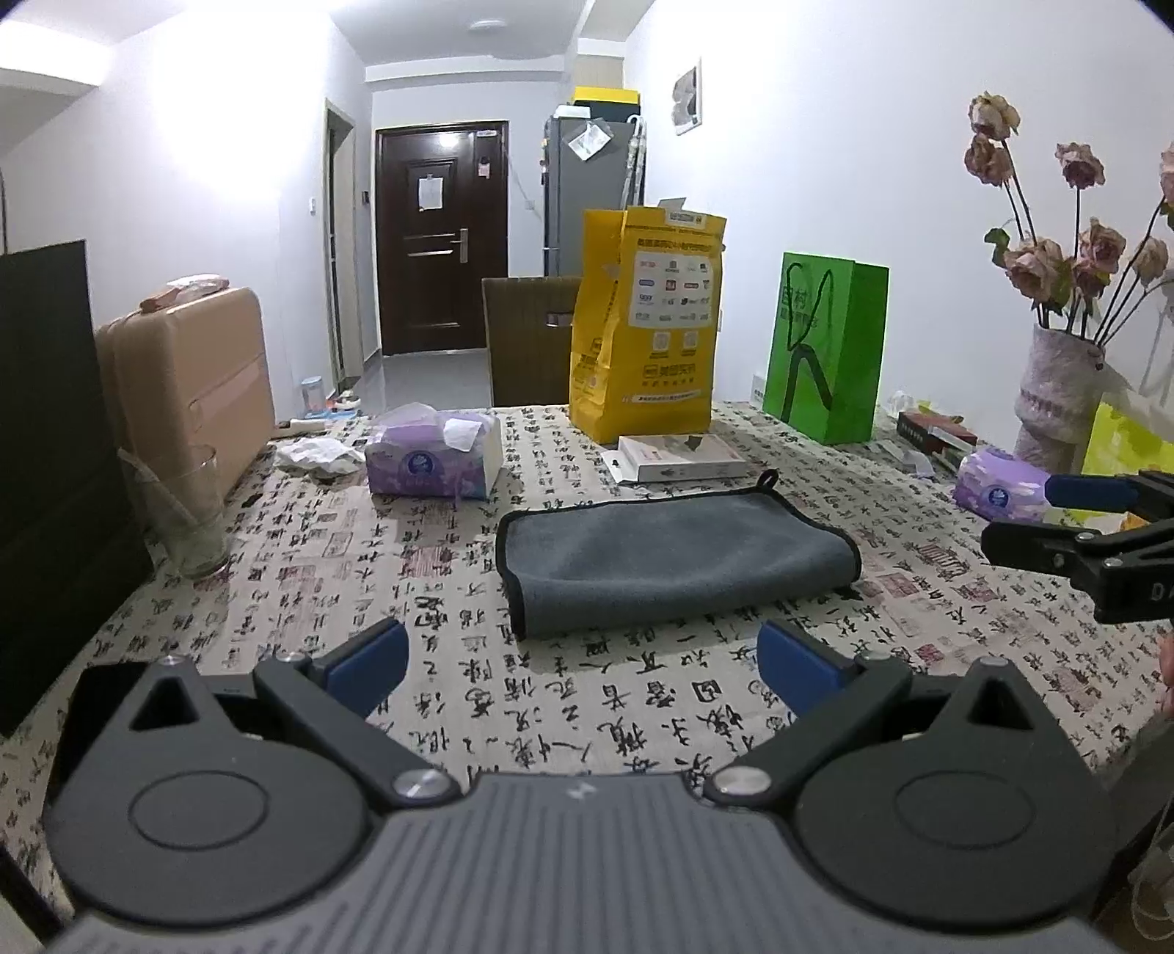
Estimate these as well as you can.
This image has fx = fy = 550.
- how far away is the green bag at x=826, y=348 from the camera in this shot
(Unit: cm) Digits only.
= 72
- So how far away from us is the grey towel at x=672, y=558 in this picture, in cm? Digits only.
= 45
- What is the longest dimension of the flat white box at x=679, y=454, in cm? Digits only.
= 15
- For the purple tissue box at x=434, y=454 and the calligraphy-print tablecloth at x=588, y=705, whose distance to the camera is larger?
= purple tissue box
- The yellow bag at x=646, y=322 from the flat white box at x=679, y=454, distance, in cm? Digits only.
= 17
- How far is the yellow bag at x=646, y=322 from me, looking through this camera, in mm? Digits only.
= 643
